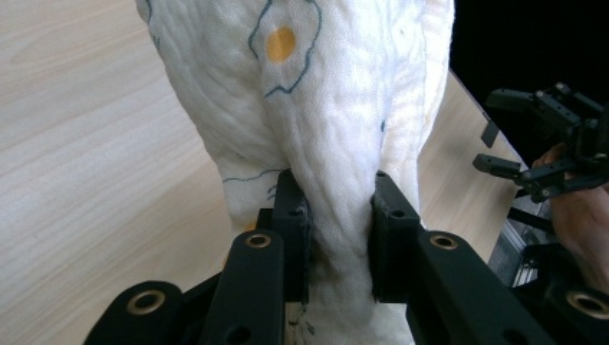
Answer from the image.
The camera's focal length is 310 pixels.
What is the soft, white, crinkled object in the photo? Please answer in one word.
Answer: Cloth
How far away from the viewer does point (358, 227) sit? No need to be exact. Spell it out.
Answer: Eighty-five millimetres.
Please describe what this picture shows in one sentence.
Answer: A black gripper holds a crinkled white cloth with printed designs above a light wood-grain surface, while another black gripper and part of a person's hand or arm are visible at the right.
the depth at point (242, 61)? No need to be exact. Spell it out.
Answer: Eighty-four millimetres.
If I'm looking through this camera, how far away is point (175, 236)? No need to be exact. Spell it out.
Answer: Two hundred twenty-two millimetres.
Which is further into the scene, the cloth at (316, 92) or point (542, 314)?
Answer: The cloth at (316, 92).
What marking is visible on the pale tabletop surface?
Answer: A light wood-grain pattern
